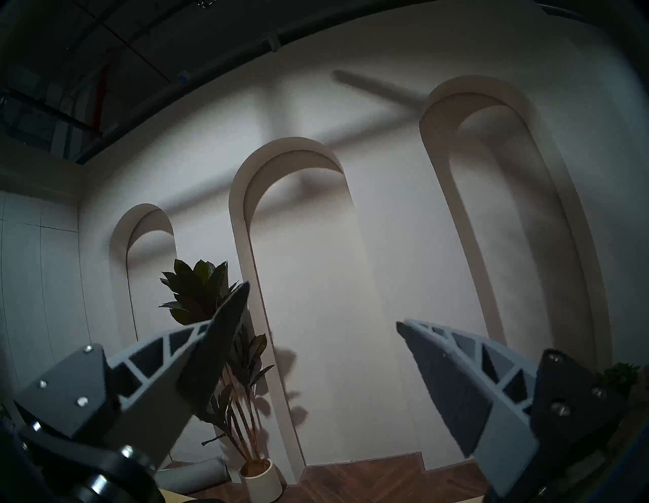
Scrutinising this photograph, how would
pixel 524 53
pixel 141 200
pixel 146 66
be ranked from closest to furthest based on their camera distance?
pixel 524 53 < pixel 141 200 < pixel 146 66

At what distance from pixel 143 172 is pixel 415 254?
2184 mm

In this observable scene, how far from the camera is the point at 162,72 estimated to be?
3092 millimetres

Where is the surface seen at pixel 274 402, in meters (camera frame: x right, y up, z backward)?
(-0.290, -0.949, -1.469)

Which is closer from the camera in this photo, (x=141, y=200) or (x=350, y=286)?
(x=350, y=286)

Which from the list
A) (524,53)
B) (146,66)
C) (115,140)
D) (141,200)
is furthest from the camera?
(146,66)

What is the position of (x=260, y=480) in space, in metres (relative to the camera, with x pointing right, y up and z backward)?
(-0.341, -1.296, -1.185)

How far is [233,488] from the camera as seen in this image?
134.6 centimetres

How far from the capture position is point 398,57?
1.469 m

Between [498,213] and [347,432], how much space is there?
5.556 feet

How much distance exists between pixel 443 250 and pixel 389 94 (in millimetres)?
1018

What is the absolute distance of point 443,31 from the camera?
4.640ft

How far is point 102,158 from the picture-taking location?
2072 mm

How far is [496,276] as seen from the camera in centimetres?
138.1

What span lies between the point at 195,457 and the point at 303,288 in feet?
5.677

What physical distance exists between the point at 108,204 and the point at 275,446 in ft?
7.771

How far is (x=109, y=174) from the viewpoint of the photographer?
2004 mm

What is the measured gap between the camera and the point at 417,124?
1395 millimetres

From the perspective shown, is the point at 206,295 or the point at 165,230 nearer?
the point at 206,295

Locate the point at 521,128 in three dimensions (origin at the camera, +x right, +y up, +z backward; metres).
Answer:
(1.349, 0.824, -1.413)

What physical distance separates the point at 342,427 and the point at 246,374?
72.8cm

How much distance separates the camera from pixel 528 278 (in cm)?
133.0
